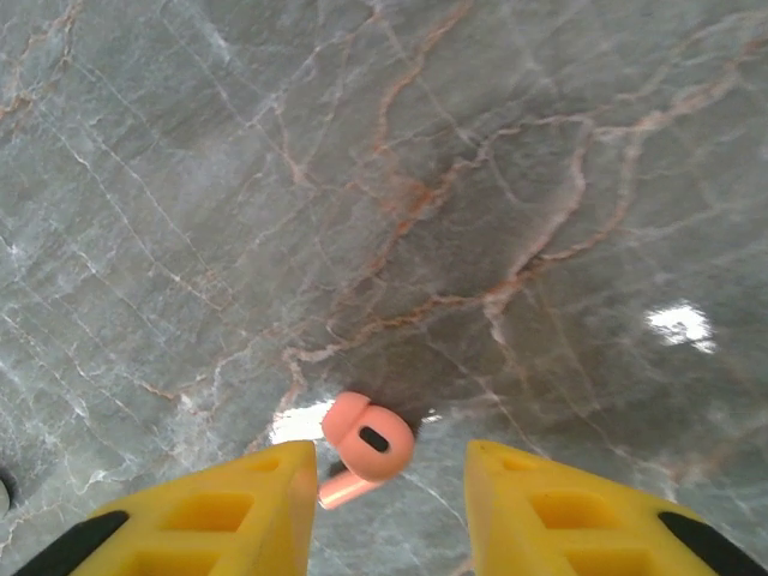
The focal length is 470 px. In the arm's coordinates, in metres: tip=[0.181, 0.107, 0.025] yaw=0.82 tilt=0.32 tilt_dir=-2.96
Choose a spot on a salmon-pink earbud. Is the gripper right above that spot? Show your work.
Salmon-pink earbud: at (372, 438)
Going straight down, the gripper lands at: (398, 442)
Offset right in the image ≈ -0.006 m
Offset up in the image ≈ 0.002 m
Image right, in the arm's axes = (cos(yaw), sin(yaw)) = (cos(0.82), sin(0.82)) = (0.682, 0.731)
Image up, in the arm's axes = (-sin(yaw), cos(yaw)) = (-0.731, 0.682)
Move = offset right × image right + offset up × image up = -0.006 × (0.682, 0.731) + 0.002 × (-0.731, 0.682) = (-0.006, -0.003) m
Goal = tip + move = (0.181, 0.107) + (-0.006, -0.003) = (0.175, 0.104) m
Distance to move = √((-0.006)² + (-0.003)²) = 0.007 m
Lined up (within 0.02 m)? 0.007 < 0.02, so yes
